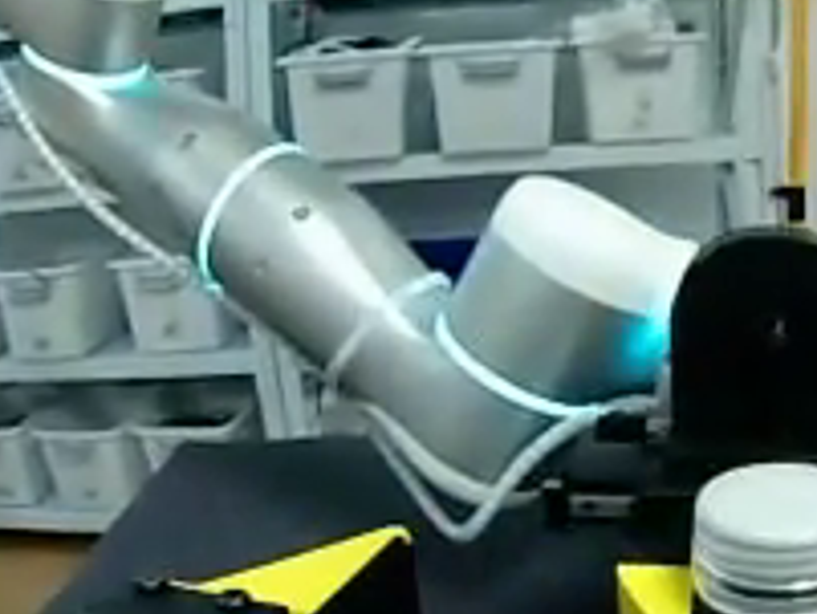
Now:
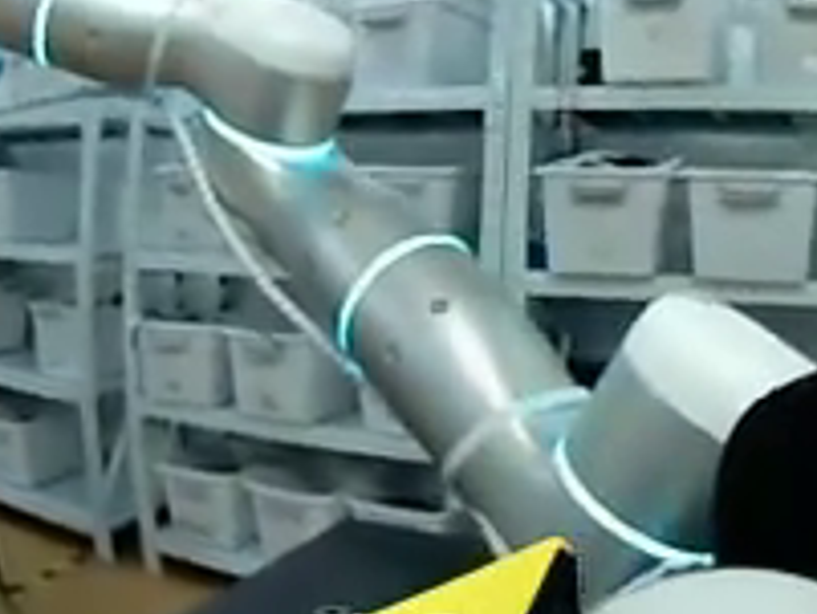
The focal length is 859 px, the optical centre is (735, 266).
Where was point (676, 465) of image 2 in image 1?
[561, 331]
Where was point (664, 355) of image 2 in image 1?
[538, 235]
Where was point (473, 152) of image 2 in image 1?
[214, 51]
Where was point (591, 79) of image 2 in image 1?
out of view
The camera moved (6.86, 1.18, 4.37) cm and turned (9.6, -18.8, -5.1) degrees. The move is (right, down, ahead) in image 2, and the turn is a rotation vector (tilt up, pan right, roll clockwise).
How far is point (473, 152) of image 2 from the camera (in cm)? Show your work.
Match in image 1: (214, 51)
Lens distortion: too large to triangulate
Estimated depth ≈ 203.2 cm
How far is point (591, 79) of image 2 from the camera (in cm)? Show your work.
Match in image 1: out of view, so can't triangulate
Estimated depth ≈ 201.4 cm
